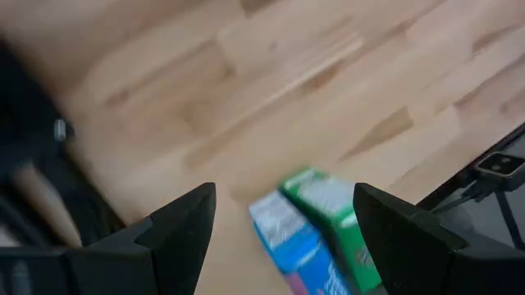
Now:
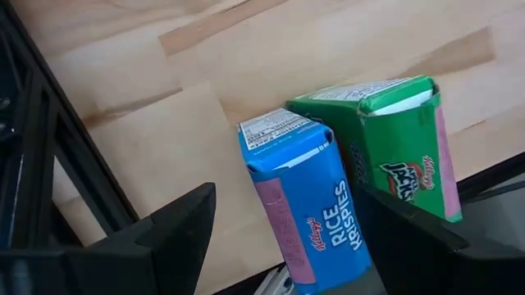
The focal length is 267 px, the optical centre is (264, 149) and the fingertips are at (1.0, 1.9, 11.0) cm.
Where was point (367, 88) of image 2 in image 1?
[337, 201]
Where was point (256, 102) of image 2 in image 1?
[256, 185]
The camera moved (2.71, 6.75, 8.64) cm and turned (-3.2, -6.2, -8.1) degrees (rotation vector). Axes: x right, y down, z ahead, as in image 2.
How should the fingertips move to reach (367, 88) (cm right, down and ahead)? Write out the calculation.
Match in image 1: (337, 201)
Lens distortion: small
Corrected for the turn = (337, 201) rotated by (3.2, 6.2, 8.1) degrees = (361, 199)
Disparity in y = 199 - 88 = 111 px
Pixels from centre = 199 - 149 = 50 px
Depth = (focal length * move down - pixels from centre * move ahead) / disparity = (267 * 6.75 - 50 * 8.64) / 111 = (1802.25 - 432) / 111 = 1370.25 / 111 = 12.3 cm
Right of the camera = (x - centre x) * depth / focal length = (367 - 264) * 12.3 / 267 = 4.7 cm
Down from the camera = (y - centre y) * depth / focal length = (88 - 149) * 12.3 / 267 = -2.8 cm
From the fingertips = (right, down, depth) - fingertips = (4.7, -2.8, 12.3) - (1.0, 1.9, 11.0) = (3.7, -4.7, 1.3) cm
Between the fingers? no
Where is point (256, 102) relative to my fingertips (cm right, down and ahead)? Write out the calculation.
Match in image 1: (256, 185)
Lens distortion: small
Corrected for the turn = (256, 185) rotated by (3.2, 6.2, 8.1) degrees = (281, 171)
Disparity in y = 171 - 102 = 69 px
Pixels from centre = 171 - 149 = 22 px
Depth = (focal length * move down - pixels from centre * move ahead) / disparity = (267 * 6.75 - 22 * 8.64) / 69 = (1802.25 - 190.08) / 69 = 1612.17 / 69 = 23.4 cm
Right of the camera = (x - centre x) * depth / focal length = (256 - 264) * 23.4 / 267 = -0.7 cm
Down from the camera = (y - centre y) * depth / focal length = (102 - 149) * 23.4 / 267 = -4.1 cm
From the fingertips = (right, down, depth) - fingertips = (-0.7, -4.1, 23.4) - (1.0, 1.9, 11.0) = (-1.7, -6.0, 12.4) cm
Between the fingers? no
